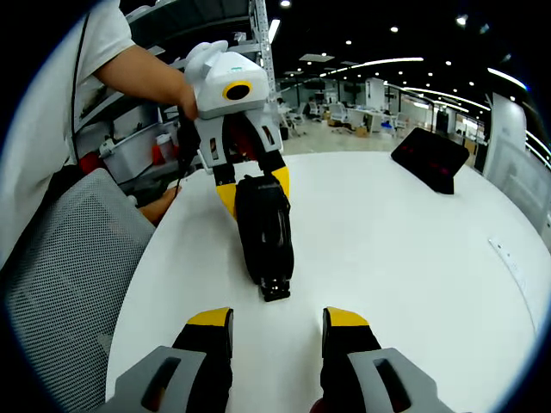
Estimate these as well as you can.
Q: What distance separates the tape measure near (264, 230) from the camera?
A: 5.7 inches
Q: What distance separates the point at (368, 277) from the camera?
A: 6.3 inches
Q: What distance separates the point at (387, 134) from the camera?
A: 141.8 inches
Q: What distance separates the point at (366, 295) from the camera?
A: 5.7 inches
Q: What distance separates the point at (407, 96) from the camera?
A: 135.0 inches
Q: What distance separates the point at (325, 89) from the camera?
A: 175.4 inches
